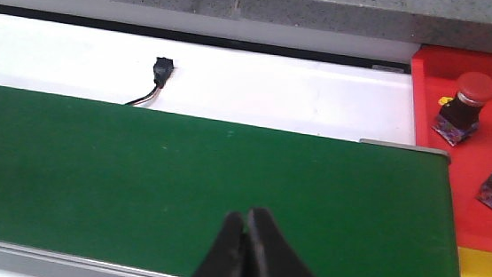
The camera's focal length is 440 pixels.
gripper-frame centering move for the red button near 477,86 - 21.8 cm right; 4.2 cm down
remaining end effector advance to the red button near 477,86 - 31.0 cm
